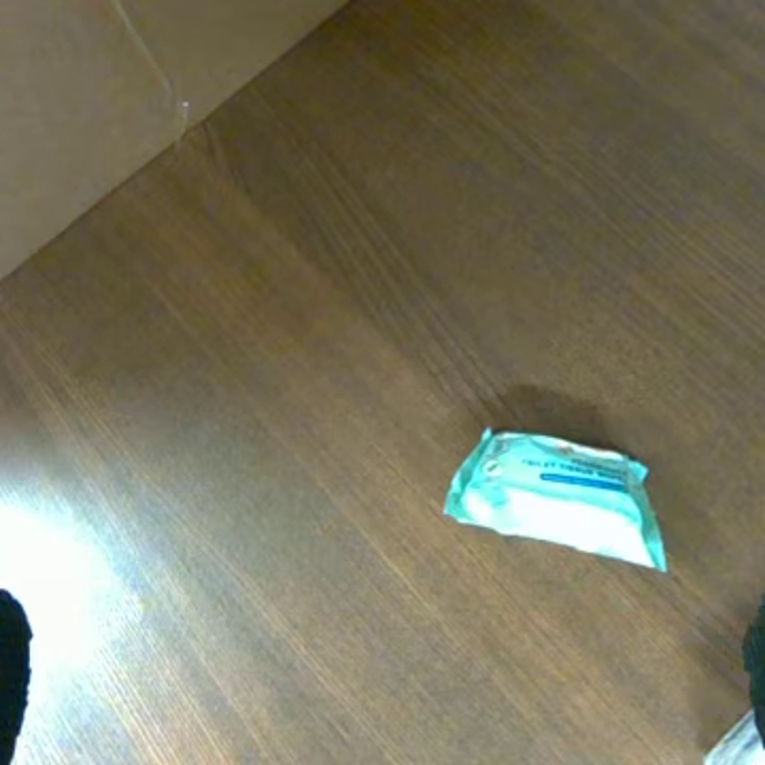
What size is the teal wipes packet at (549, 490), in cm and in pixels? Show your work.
Real size ≈ 11.2 cm
Endpoints: (460, 470), (652, 514)
Size in pixels = sqrt((652 - 460)^2 + (514 - 470)^2) = 197 px
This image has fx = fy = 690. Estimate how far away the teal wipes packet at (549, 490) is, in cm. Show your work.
Depth = focal length * real size / size in pixels = 690 * 11.2 / 197 = 39.2 cm
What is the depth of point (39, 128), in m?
0.452
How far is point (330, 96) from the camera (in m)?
0.543
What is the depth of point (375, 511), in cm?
44.5
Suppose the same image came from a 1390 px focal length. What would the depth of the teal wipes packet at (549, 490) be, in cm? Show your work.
Depth = focal length * real size / size in pixels = 1390 * 11.2 / 197 = 79.0 cm
